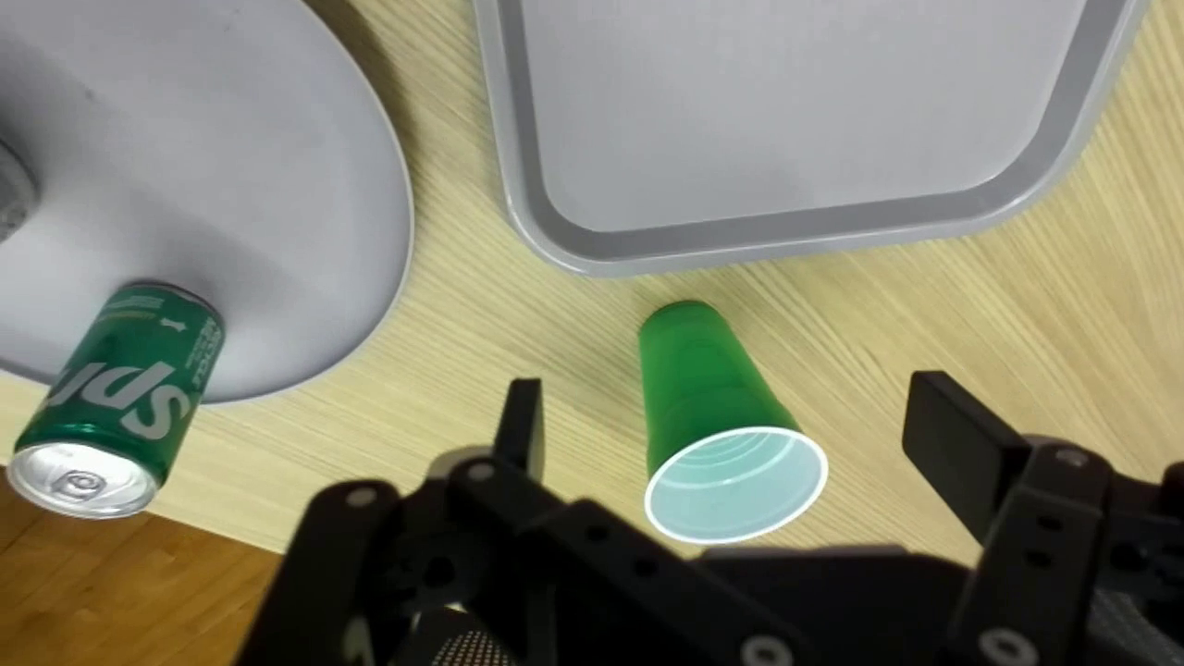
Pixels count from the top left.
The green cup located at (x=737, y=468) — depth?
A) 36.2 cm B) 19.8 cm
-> A
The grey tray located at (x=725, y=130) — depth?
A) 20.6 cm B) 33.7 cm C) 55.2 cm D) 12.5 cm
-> B
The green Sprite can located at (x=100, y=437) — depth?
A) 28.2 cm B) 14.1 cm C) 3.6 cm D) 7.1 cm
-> A
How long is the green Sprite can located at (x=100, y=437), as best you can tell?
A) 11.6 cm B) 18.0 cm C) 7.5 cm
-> A
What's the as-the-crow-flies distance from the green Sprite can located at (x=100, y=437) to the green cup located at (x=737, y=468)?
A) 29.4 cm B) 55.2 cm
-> A
